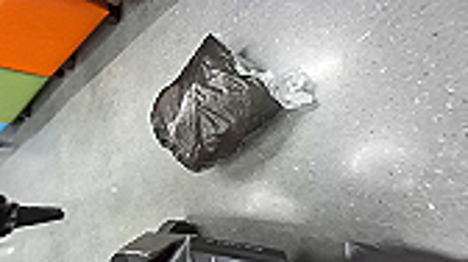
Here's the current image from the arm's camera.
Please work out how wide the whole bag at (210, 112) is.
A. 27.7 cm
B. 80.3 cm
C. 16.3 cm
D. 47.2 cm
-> A.
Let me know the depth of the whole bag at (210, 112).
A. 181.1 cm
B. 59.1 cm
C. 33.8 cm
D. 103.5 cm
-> B.
